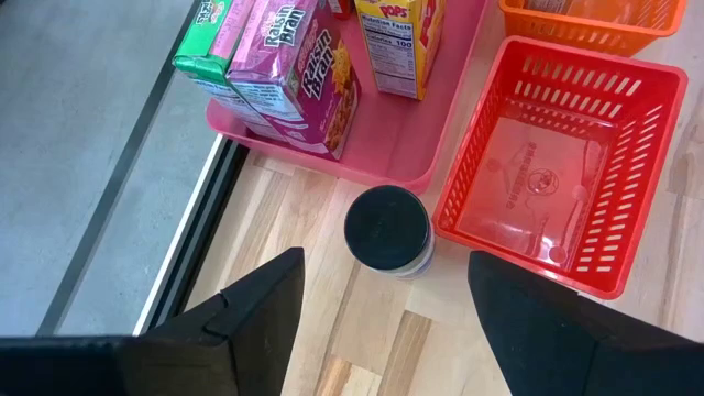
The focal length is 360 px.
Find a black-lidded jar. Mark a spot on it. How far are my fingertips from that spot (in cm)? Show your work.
Where the fingertips would meet: pixel (388, 264), depth ≈ 11.0 cm
Black-lidded jar: pixel (389, 237), depth ≈ 18.1 cm
Forward = object depth - fingertip depth = 18.1 - 11.0 = 7.1 cm
Right of the fingertips ≈ 0.8 cm
Down from the fingertips ≈ -0.1 cm
Straight-line distance = sqrt(forward^2 + right^2 + down^2) = sqrt(7.1^2 + 0.8^2 + (-0.1)^2) = 7.1 cm
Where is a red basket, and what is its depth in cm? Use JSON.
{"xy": [546, 199], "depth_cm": 27.1}
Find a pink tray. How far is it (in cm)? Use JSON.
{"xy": [399, 127], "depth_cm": 31.4}
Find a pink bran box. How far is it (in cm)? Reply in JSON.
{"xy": [292, 75], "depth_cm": 21.0}
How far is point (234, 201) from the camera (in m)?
0.33
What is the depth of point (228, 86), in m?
0.23
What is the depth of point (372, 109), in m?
0.32
